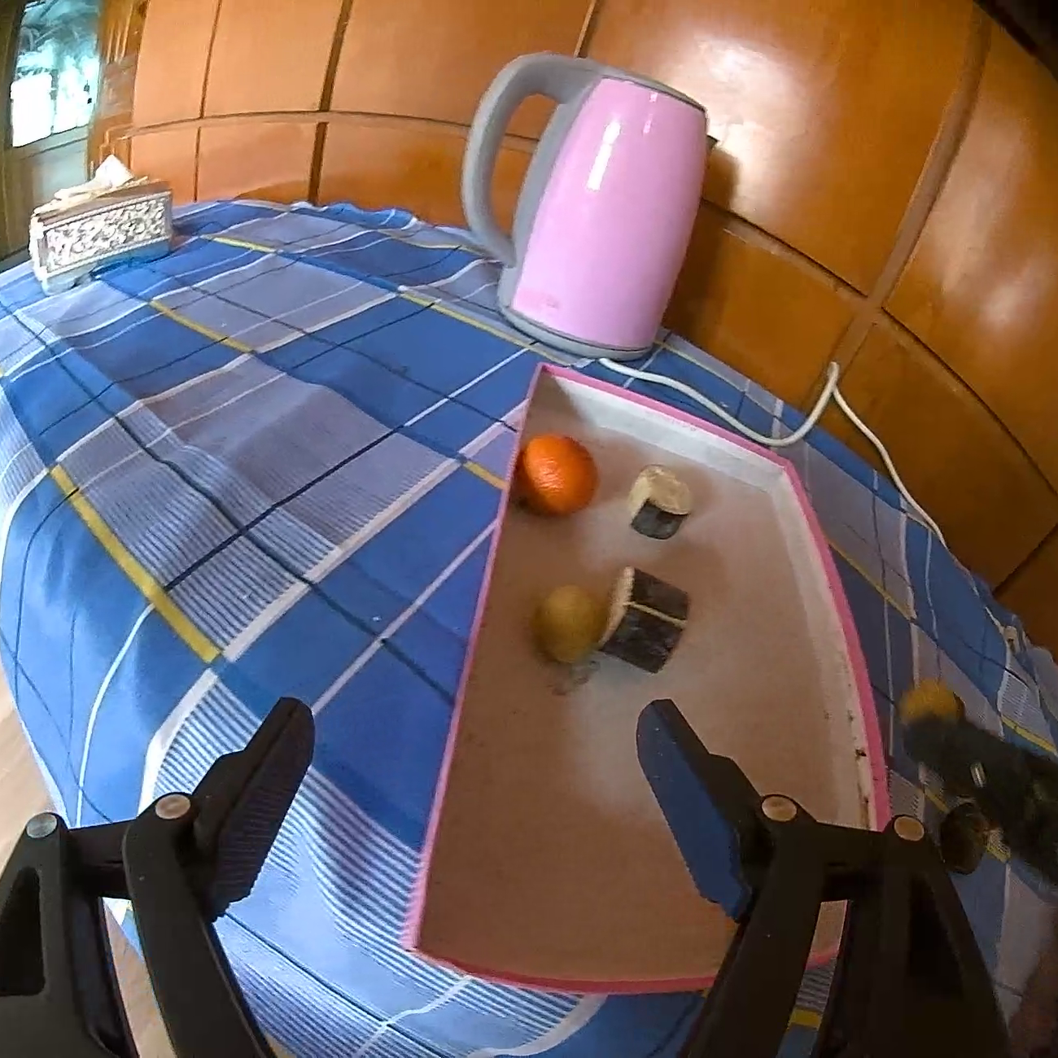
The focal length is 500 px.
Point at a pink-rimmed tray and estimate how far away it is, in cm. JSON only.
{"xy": [552, 876], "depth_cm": 13.7}
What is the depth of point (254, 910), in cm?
12.6
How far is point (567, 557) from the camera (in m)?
0.23
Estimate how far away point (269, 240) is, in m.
0.46
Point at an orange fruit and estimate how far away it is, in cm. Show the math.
Position in the image: (557, 475)
Endpoints: (516, 475), (597, 475)
Apparent span = 597 - 516 = 81 px
Actual span ≈ 3.8 cm
Distance from the camera = focal length · actual span / apparent span = 500 · 3.8 / 81 = 23.5 cm
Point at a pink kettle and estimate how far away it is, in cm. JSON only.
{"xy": [592, 255], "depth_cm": 31.1}
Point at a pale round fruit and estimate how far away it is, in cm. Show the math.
Position in the image: (570, 618)
Endpoints: (548, 656), (588, 593)
Apparent span = √((588 - 548)² + (656 - 593)²) = 75 px
Actual span ≈ 2.7 cm
Distance from the camera = focal length · actual span / apparent span = 500 · 2.7 / 75 = 18.0 cm
